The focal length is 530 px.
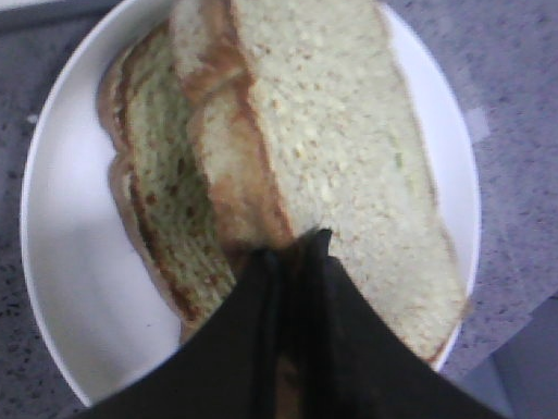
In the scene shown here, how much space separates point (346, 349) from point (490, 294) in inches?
8.38

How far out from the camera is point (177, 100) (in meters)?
0.172

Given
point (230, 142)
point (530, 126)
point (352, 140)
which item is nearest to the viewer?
point (230, 142)

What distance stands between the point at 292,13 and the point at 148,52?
53mm

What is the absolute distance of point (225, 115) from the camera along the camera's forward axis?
0.400 feet

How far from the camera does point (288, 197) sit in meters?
0.124

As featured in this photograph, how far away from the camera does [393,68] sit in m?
0.170

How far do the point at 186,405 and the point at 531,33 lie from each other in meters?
0.302

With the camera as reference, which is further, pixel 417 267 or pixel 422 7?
pixel 422 7

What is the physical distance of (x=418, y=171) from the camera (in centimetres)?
17.1

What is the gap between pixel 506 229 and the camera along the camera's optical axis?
0.277 meters

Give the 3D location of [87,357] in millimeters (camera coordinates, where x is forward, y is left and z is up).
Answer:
(169, 58, -44)

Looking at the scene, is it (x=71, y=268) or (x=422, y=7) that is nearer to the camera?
(x=71, y=268)

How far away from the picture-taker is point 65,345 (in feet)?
0.531

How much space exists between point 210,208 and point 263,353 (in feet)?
0.319

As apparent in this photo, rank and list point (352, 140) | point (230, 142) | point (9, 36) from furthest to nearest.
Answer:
point (9, 36), point (352, 140), point (230, 142)

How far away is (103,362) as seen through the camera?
6.86 inches

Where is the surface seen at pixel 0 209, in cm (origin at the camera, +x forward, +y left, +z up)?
(16.9, 8.6, 0.0)

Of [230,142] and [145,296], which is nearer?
[230,142]

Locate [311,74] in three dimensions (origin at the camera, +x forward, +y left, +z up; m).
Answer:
(0.141, -0.009, 0.036)

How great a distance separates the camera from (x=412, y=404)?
6.6cm

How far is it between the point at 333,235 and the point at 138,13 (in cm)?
9.6

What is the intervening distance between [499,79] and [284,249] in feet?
0.695
